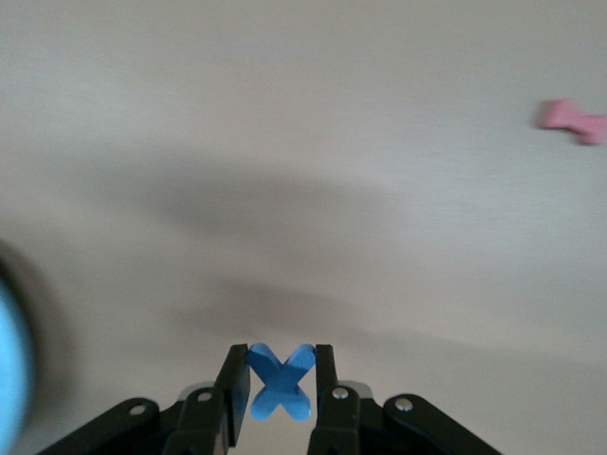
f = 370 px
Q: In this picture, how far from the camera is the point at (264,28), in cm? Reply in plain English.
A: Estimated at 21.6 centimetres.
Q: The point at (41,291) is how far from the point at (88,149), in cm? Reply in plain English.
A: ~10.4 centimetres
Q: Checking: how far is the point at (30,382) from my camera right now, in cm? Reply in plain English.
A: It's about 25.5 centimetres away.
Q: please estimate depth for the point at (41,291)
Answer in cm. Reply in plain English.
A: 24.9 centimetres or so.
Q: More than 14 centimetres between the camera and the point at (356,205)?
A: Yes.
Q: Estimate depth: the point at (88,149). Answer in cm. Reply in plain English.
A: Maybe 23.5 centimetres.
